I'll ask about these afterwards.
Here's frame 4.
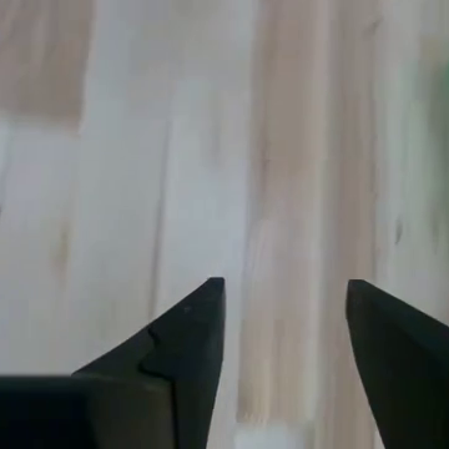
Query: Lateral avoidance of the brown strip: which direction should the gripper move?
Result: right
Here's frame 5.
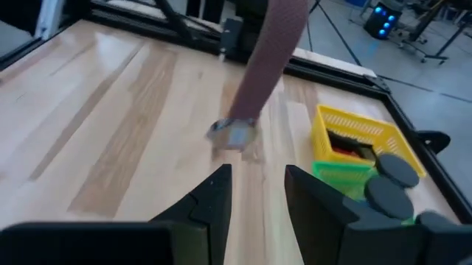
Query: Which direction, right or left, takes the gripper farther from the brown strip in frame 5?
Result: right
